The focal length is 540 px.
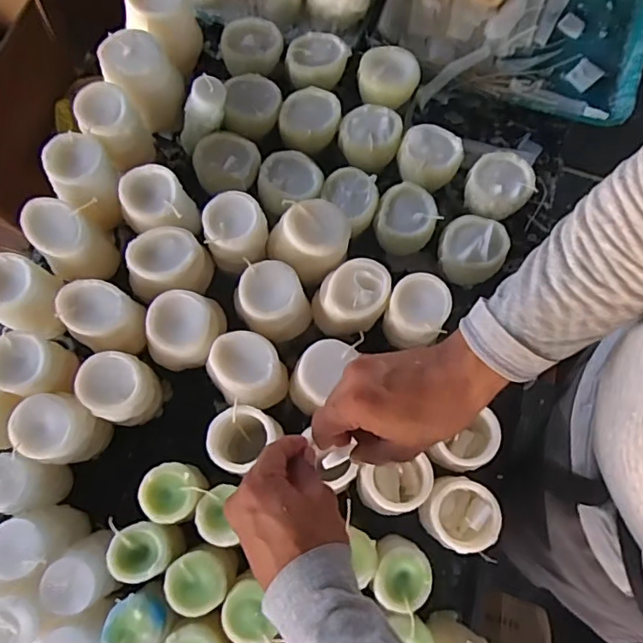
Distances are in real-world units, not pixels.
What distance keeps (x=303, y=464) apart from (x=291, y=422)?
155mm

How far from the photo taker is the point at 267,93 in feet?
2.03

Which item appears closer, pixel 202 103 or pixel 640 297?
pixel 640 297

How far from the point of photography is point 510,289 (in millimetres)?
376

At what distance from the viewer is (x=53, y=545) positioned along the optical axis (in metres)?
0.47

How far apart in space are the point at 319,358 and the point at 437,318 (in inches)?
4.62

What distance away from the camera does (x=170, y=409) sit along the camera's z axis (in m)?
0.60

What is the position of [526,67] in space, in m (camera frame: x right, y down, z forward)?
(0.265, -0.327, 0.693)

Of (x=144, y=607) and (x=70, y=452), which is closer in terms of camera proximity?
(x=144, y=607)

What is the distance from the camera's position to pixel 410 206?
58.8cm

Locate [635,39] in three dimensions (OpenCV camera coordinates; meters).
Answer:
(0.409, -0.366, 0.698)

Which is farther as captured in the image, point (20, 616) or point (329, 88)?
point (329, 88)

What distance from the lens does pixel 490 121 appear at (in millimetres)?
673

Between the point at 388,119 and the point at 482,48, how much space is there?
0.19 meters

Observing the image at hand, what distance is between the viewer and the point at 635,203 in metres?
0.33

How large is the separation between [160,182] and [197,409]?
9.89 inches

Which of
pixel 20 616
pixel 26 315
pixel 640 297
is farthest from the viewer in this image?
pixel 26 315

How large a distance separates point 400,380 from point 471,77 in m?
0.47

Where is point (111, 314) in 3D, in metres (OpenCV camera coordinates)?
(-0.201, -0.007, 0.514)

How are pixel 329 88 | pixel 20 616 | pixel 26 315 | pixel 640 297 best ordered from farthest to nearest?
1. pixel 329 88
2. pixel 26 315
3. pixel 20 616
4. pixel 640 297

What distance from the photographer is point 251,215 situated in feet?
1.77

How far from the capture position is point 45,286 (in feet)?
1.72

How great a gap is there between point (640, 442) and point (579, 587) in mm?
243
